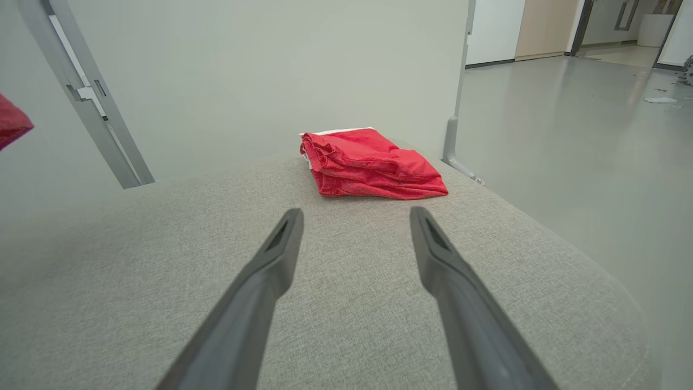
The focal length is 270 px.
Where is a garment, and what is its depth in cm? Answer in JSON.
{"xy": [361, 167], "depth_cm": 30.6}
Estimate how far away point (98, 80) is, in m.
0.55
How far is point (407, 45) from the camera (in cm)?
76.4
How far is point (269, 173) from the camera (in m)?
0.40
